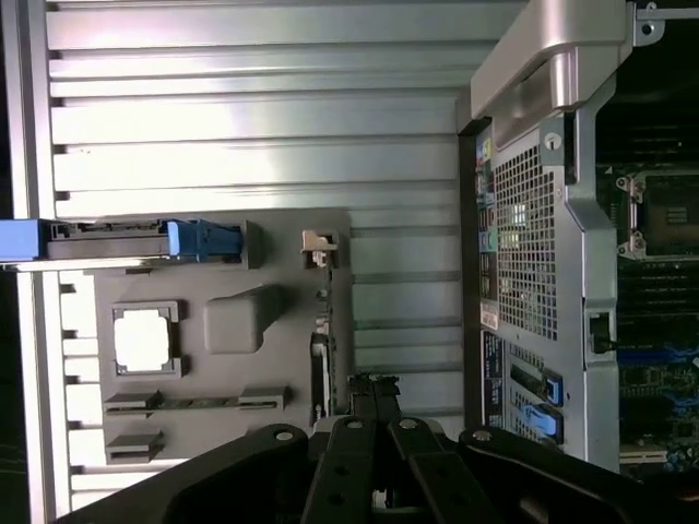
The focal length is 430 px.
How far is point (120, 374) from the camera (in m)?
0.354
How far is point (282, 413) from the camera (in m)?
0.368
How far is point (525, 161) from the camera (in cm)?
26.1
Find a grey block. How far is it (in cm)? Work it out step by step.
Pixel: (238, 319)
Endpoints: (242, 292), (244, 352)
Span in the image = sqrt((244 - 242)**2 + (352 - 292)**2) = 60 px
True span ~ 3.2 cm
Depth = focal length * true span / span in the image = 430 * 3.2 / 60 = 22.9 cm
